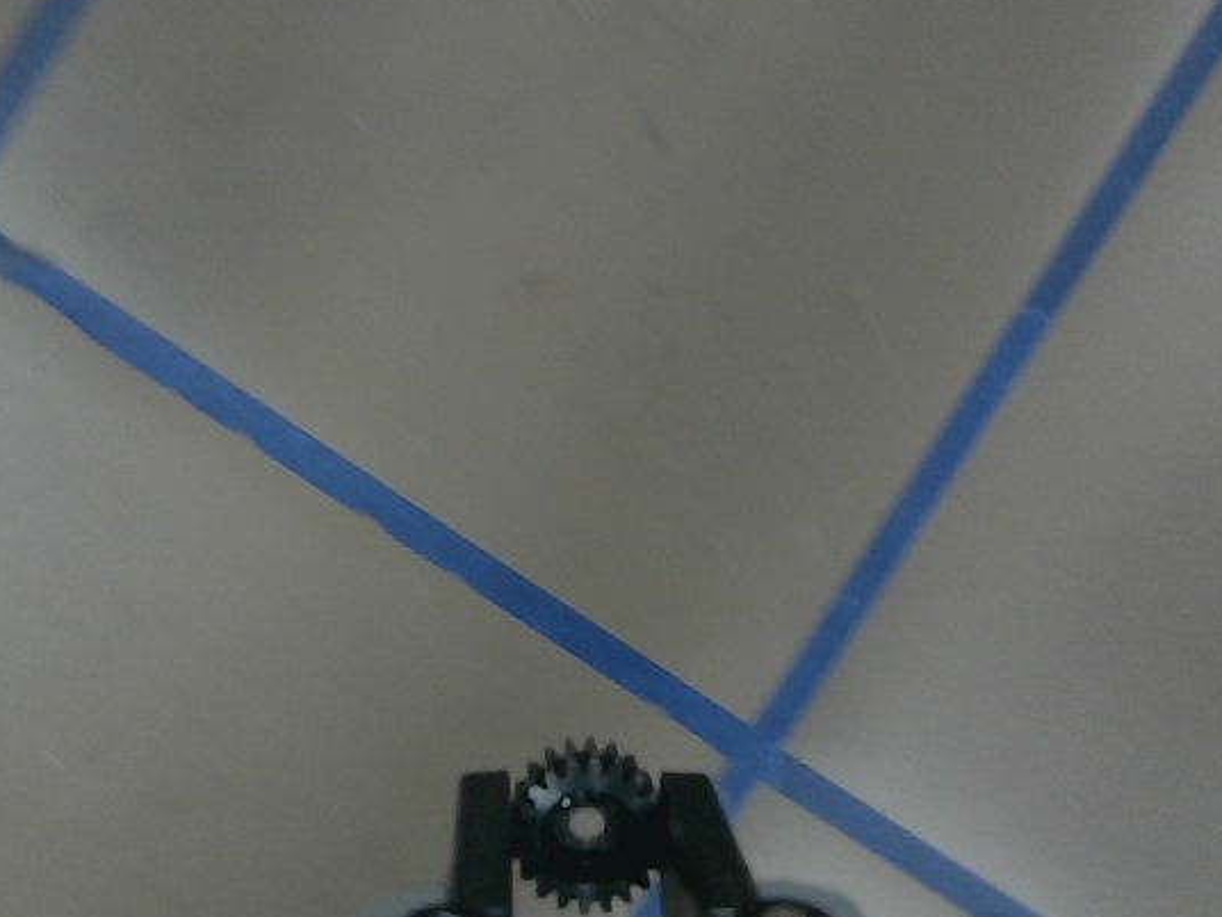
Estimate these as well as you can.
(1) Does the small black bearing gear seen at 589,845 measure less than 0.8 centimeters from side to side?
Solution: Nope
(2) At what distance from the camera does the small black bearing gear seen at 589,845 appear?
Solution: About 14.0 centimeters from the camera.
